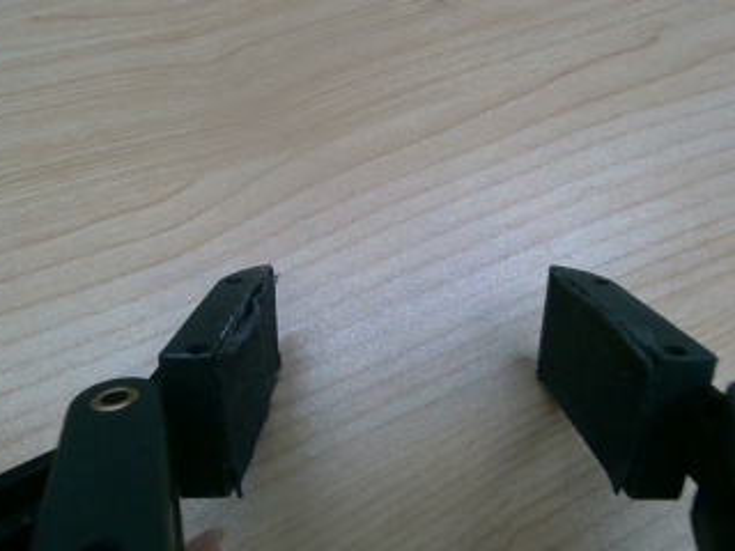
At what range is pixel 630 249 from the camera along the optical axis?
124 millimetres

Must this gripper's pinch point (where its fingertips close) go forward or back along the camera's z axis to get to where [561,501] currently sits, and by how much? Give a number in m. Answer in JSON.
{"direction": "back", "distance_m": 0.019}

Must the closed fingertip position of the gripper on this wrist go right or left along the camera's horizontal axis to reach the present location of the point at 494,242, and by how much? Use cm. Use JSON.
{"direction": "right", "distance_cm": 2.4}

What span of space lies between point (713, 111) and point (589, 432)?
12.3cm

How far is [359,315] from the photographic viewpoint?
11.5cm

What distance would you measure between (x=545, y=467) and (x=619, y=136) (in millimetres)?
98

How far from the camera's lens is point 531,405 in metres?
0.105

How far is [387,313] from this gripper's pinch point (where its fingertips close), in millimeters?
4

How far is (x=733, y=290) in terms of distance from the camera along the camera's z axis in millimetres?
119

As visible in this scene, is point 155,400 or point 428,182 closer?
point 155,400

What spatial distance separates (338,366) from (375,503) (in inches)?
1.13

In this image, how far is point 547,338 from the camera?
0.296 ft

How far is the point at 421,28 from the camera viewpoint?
0.169 meters

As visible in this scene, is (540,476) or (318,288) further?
(318,288)

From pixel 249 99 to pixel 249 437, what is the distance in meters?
0.109

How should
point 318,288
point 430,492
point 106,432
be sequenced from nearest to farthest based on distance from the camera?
point 106,432, point 430,492, point 318,288

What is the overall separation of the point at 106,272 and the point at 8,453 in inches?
1.71

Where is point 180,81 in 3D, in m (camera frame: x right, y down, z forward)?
(-0.059, -0.061, 0.155)

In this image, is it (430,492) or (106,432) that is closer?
(106,432)

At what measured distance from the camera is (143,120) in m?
0.146

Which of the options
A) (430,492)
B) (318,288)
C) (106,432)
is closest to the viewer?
(106,432)

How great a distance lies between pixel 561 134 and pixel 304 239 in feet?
0.265

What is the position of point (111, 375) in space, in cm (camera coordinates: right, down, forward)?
(-5.6, 2.2, 10.7)

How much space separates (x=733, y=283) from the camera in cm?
12.0

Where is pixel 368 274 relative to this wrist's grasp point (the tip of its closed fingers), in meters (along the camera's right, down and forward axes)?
(-0.008, -0.008, 0.006)

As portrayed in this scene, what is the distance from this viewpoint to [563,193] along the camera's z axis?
133 millimetres

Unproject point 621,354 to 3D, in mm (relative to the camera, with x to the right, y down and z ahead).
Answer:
(36, 11, 71)
